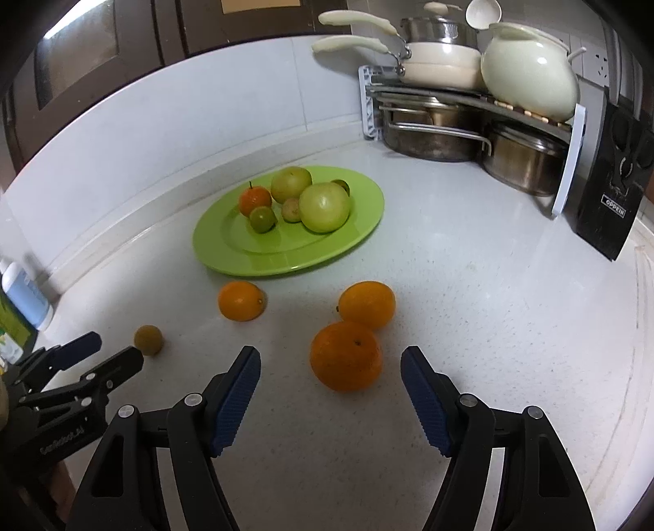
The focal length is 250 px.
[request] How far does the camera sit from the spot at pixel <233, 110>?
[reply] 32.2 cm.
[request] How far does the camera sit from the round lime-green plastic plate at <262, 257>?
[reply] 22.1 cm.
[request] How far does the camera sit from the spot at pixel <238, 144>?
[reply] 36.6 cm.
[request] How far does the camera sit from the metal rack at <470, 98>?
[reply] 24.2 cm.
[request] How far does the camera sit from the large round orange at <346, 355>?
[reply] 12.5 cm.
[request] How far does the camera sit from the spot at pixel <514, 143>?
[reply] 25.4 cm.
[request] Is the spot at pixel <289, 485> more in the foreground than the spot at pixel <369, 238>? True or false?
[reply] True.
